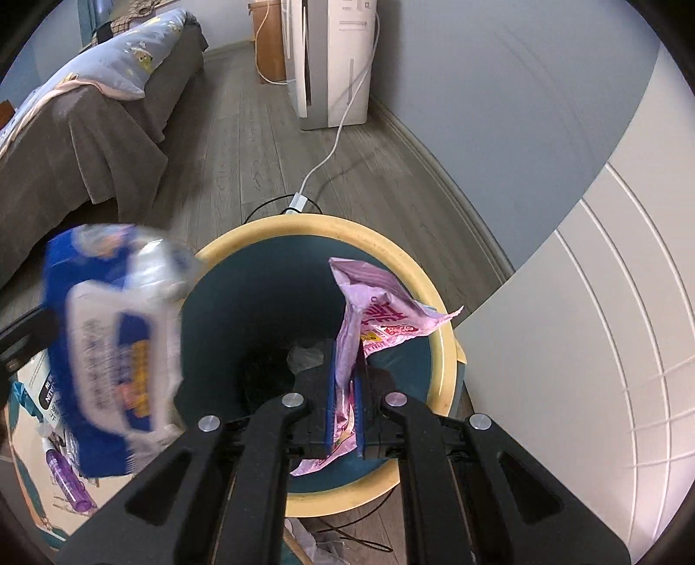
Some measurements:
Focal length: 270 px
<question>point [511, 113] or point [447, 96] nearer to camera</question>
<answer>point [511, 113]</answer>
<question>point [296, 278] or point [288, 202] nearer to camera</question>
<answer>point [296, 278]</answer>
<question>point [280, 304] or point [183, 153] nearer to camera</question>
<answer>point [280, 304]</answer>
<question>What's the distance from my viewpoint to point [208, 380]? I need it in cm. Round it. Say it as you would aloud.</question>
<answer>twenty-six centimetres</answer>
